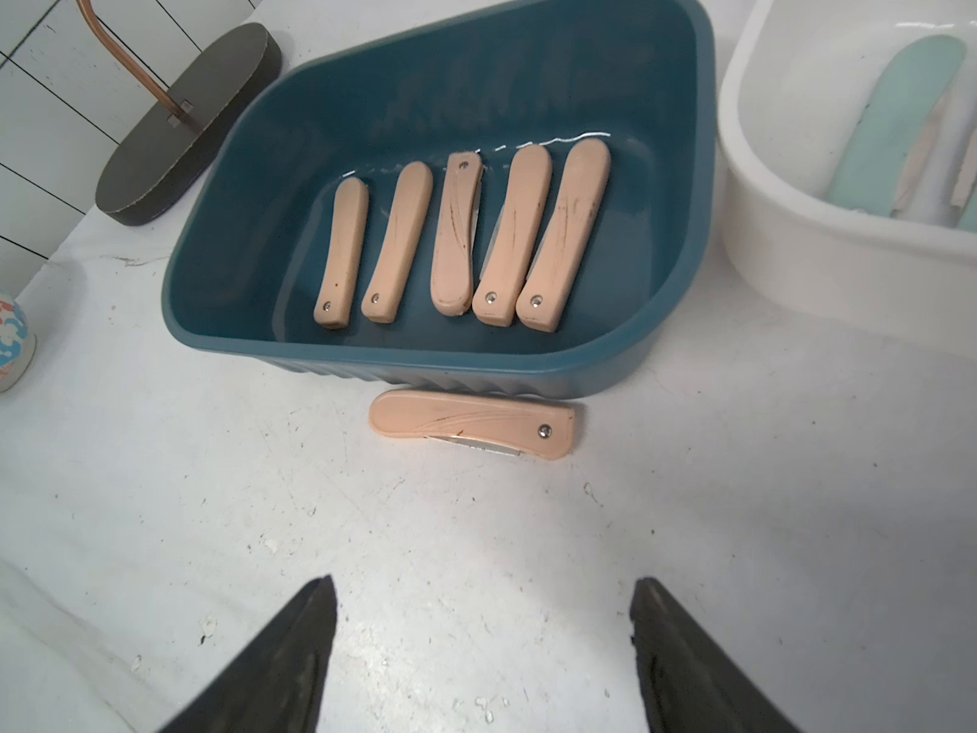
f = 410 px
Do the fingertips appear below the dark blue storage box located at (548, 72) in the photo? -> Yes.
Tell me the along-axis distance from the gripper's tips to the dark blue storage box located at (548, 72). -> Something like 179 millimetres.
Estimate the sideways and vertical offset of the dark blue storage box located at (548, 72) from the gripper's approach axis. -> Shift 30 millimetres right and 118 millimetres up.
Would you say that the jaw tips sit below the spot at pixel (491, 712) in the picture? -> No.
